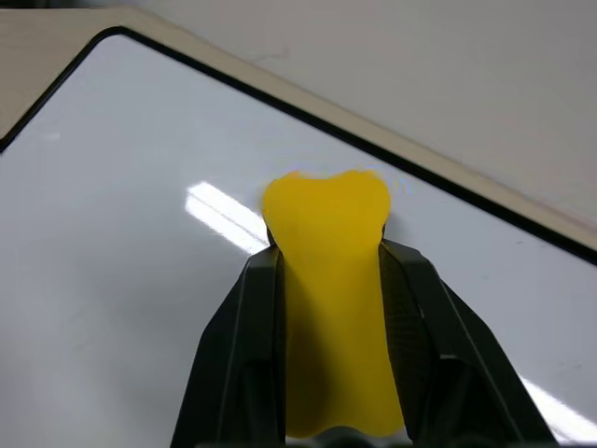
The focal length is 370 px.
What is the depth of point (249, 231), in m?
0.129
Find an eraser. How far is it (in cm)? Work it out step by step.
Position in the image: (326, 214)
Edges: (324, 178), (340, 426)
Apparent span = √((340 − 324)² + (426 − 178)²) = 249 px
Real span ≈ 6.3 cm
Distance from the camera = focal length × real span / apparent span = 370 × 6.3 / 249 = 9.4 cm
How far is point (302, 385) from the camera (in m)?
0.088
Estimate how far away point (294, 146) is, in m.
0.133
